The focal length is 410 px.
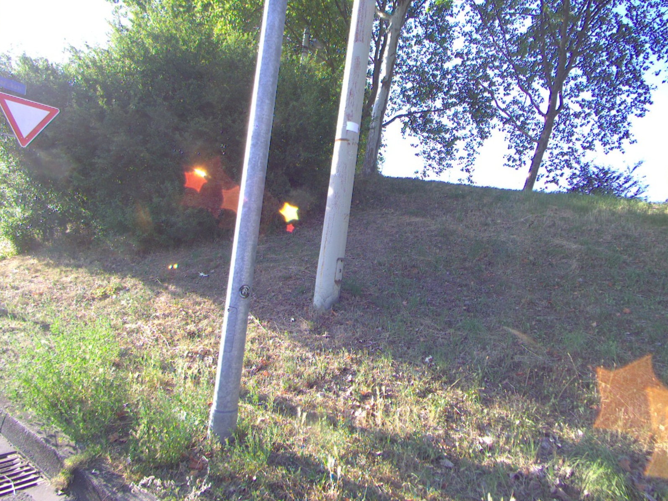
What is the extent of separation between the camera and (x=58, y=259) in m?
9.47

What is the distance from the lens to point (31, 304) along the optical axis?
6.64 meters

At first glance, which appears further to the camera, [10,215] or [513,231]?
[10,215]

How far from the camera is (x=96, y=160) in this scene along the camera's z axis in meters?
8.45

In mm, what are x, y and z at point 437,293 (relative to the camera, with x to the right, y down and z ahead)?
(1569, 631, 6140)

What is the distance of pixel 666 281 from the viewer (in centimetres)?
623

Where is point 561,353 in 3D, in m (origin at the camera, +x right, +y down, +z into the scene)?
(2.49, 1.09, 4.38)

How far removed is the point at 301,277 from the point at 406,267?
1.85 m

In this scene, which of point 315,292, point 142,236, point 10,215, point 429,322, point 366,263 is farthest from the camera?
point 10,215

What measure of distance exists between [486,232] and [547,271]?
2.01 m

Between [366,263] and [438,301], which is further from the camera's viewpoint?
[366,263]

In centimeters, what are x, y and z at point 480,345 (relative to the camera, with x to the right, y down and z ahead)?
(167, 104, 461)

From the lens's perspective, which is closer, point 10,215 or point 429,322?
point 429,322

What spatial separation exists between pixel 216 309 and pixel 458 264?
4.17 m

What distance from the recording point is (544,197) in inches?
423

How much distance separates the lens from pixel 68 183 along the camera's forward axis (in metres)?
9.80

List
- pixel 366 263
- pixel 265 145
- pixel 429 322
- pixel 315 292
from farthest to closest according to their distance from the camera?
pixel 366 263 > pixel 315 292 > pixel 429 322 > pixel 265 145

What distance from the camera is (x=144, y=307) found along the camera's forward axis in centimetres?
634

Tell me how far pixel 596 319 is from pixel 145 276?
724 cm

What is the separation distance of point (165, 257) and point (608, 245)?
8770 millimetres

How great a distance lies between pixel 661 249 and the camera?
737 centimetres

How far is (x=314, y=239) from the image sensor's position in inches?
357

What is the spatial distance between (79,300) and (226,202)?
3.51m
